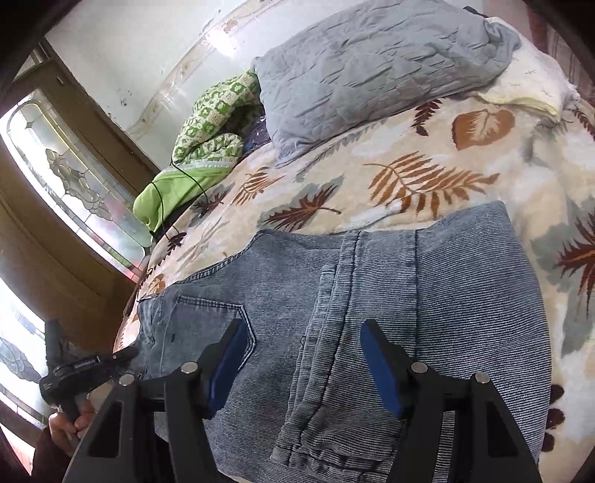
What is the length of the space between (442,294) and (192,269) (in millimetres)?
377

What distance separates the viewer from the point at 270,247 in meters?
0.253

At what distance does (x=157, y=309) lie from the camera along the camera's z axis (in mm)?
281

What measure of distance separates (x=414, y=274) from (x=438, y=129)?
283 millimetres

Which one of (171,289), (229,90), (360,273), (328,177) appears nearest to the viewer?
(360,273)

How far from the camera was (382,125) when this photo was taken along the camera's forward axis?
0.351 meters

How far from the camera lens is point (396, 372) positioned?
2.79 inches

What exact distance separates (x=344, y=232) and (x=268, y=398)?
17.3 cm

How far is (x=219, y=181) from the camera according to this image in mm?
615

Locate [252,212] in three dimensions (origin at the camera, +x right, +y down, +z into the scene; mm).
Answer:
(-91, -91, 405)

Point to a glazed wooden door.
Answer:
(67, 178)

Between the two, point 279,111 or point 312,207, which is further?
point 279,111

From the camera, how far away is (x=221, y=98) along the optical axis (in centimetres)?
51.9

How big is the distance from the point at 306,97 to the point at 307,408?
50.3cm

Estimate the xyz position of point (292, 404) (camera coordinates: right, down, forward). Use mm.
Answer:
(-7, 99, 138)

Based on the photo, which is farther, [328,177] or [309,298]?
[328,177]

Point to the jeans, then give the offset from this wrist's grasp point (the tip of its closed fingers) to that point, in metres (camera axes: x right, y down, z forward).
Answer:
(464, 297), offset (0.093, -0.016, -0.022)

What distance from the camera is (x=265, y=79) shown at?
45.6cm

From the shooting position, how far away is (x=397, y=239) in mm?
162
